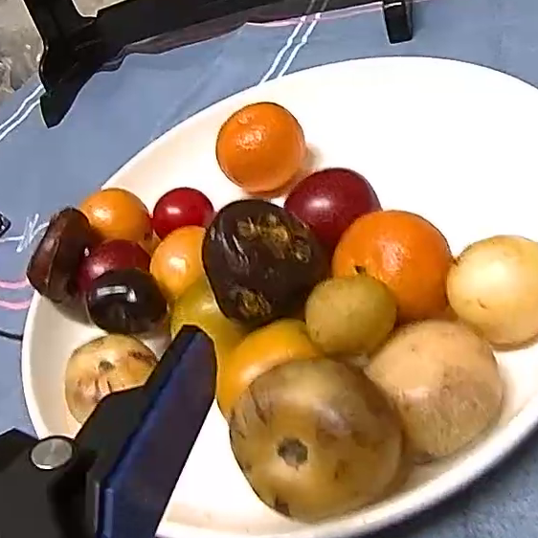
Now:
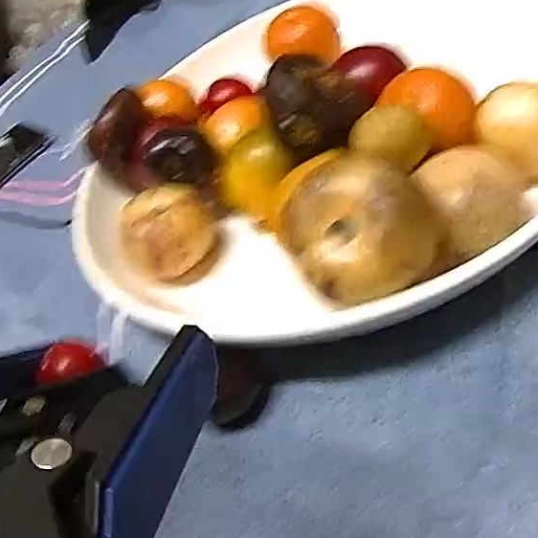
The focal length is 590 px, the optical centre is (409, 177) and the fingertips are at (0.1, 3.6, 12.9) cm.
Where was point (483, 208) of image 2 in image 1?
[454, 410]
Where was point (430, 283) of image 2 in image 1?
[390, 501]
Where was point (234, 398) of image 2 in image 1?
out of view
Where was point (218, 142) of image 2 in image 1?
[167, 282]
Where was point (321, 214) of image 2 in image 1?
[267, 433]
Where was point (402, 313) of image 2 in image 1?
[360, 531]
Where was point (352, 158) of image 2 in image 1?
[303, 359]
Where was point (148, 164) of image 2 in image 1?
[93, 309]
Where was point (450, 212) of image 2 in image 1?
[415, 413]
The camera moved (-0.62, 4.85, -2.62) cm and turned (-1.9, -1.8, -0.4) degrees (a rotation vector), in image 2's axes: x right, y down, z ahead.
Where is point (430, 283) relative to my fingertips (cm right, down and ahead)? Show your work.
Match in image 1: (390, 501)
Lens distortion: too large to triangulate
Depth by eye ≈ 16.0 cm
Right of the camera = (x - centre x) × depth / focal length = (430 - 409) × 16.0 / 590 = 0.6 cm
Down from the camera = (y - centre y) × depth / focal length = (283 - 177) × 16.0 / 590 = 2.9 cm
Offset = (right, down, depth) - fingertips = (0.6, 2.9, 16.0) - (0.1, 3.6, 12.9) = (0.5, -0.7, 3.1) cm
Between the fingers? no
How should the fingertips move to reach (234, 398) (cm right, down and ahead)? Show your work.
Match in image 1: out of view, so can't triangulate
Depth by eye ≈ 16.9 cm
Right of the camera ≈ -5.5 cm
Down from the camera ≈ 6.9 cm
Offset = (right, down, depth) - fingertips = (-5.5, 6.9, 16.9) - (0.1, 3.6, 12.9) = (-5.6, 3.3, 4.0) cm
Between the fingers? no
